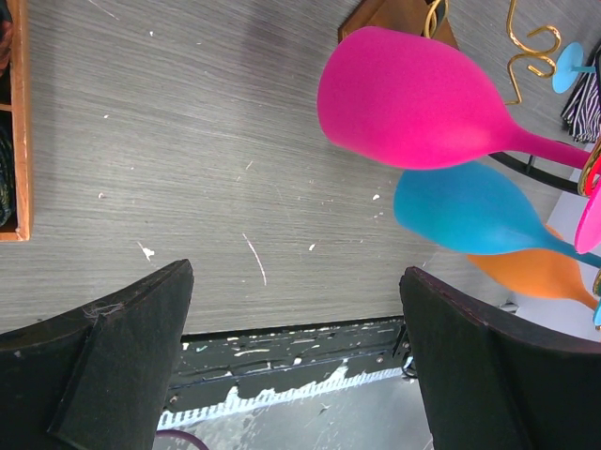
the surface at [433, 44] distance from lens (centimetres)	20
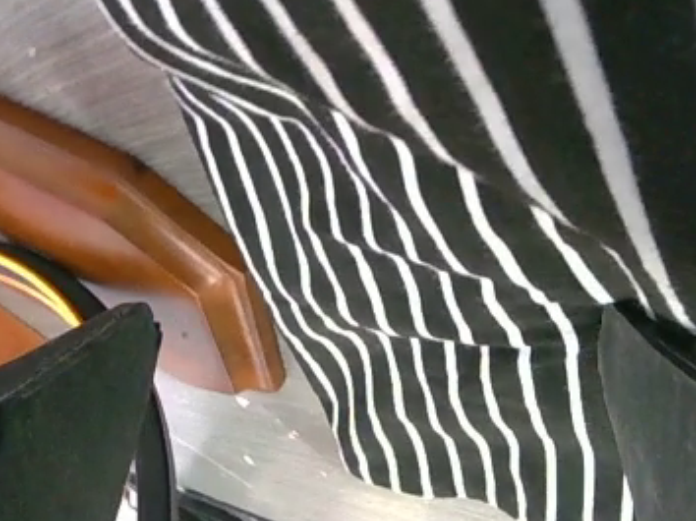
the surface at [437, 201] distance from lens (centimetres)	13
